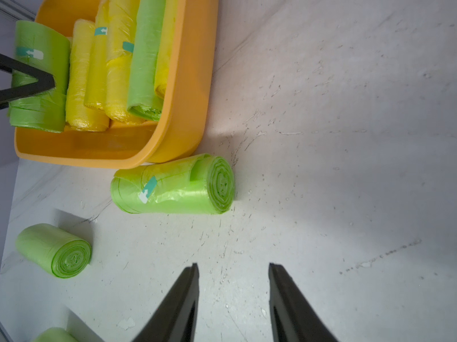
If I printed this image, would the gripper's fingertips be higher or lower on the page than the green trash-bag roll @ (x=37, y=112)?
In the image, the gripper's fingertips appear lower than the green trash-bag roll @ (x=37, y=112).
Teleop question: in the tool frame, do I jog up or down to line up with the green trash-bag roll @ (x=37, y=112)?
The gripper should go up.
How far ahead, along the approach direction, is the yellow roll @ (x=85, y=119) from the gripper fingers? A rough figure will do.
Roughly 20 centimetres.
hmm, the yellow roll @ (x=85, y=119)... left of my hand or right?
The answer is left.
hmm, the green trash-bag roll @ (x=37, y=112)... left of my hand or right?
I'm going with left.
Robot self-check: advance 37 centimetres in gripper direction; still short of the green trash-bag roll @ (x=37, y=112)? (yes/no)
no
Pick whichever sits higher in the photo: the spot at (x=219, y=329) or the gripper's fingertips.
The gripper's fingertips are higher in the photo.
